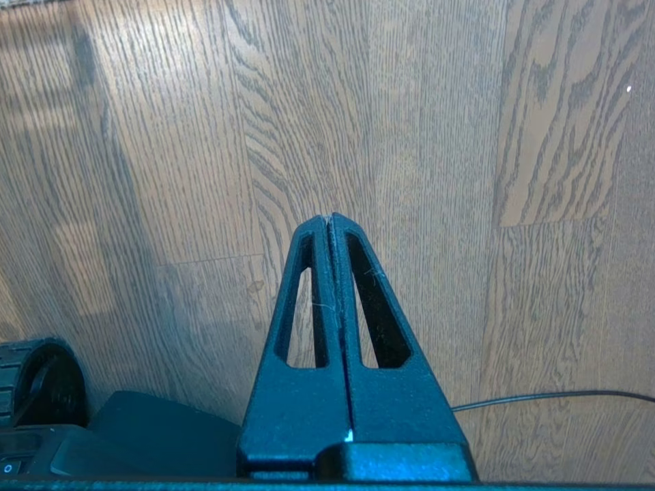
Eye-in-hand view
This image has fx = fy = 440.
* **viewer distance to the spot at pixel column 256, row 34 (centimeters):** 39.8
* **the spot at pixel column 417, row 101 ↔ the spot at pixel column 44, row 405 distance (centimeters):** 49.8
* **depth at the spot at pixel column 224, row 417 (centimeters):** 57.9
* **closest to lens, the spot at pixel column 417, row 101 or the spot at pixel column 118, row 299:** spot at pixel column 417, row 101
